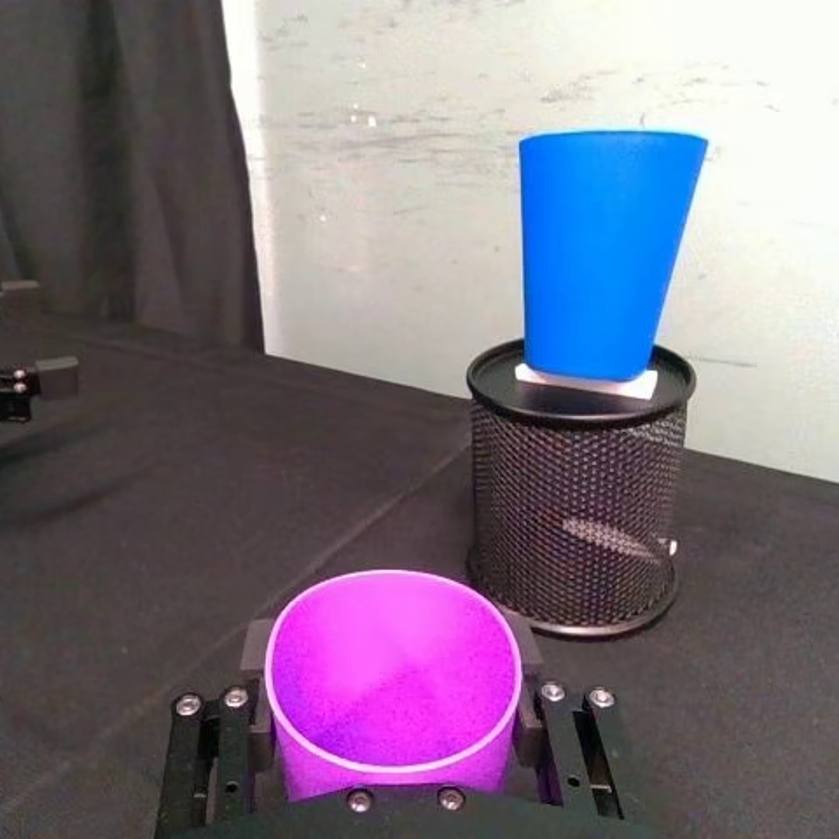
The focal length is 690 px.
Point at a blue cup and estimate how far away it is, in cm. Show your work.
Location: (607, 196)
Opposite edges: (613, 131), (613, 380)
Apparent size = 380 - 131 = 249 px
True size ≈ 8.2 cm
Distance from the camera = focal length · true size / apparent size = 690 · 8.2 / 249 = 22.7 cm
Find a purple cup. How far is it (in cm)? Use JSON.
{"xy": [394, 677], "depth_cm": 16.7}
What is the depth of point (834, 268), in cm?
57.3
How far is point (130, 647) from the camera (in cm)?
28.4
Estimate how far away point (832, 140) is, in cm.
54.4
